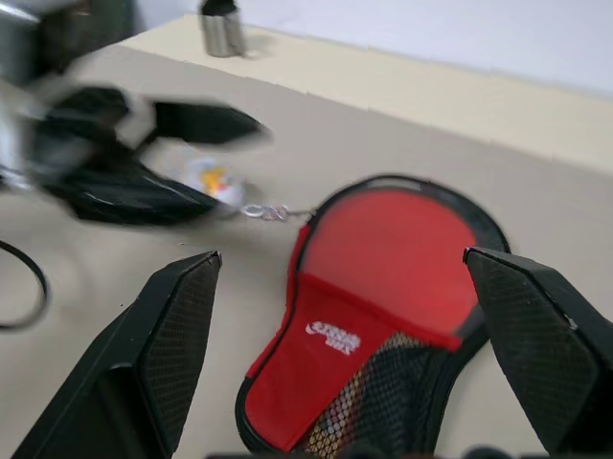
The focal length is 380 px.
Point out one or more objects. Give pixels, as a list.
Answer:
- paddle (369, 414)

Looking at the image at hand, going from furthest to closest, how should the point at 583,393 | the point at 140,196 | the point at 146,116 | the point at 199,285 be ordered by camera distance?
the point at 146,116, the point at 140,196, the point at 199,285, the point at 583,393

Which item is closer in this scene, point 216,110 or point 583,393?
point 583,393

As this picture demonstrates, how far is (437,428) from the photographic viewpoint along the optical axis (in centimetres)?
22.5

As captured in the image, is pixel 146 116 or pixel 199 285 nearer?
pixel 199 285

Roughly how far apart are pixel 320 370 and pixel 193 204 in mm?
151

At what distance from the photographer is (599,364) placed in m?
0.059

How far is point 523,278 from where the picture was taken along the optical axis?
0.078m

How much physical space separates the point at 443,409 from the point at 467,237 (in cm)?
16.0

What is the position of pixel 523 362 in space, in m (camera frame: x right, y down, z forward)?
(0.046, 0.028, 0.077)

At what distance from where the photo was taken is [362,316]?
28.4 cm

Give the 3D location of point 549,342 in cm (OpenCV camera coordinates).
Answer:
(4.6, 2.1, 6.9)

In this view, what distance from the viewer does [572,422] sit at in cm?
6.3

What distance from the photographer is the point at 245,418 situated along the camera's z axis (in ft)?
0.763

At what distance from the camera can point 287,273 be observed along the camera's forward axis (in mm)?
314

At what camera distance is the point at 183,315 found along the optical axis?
0.254 feet

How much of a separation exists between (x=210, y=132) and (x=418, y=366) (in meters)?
0.206

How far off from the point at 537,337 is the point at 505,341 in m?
0.013
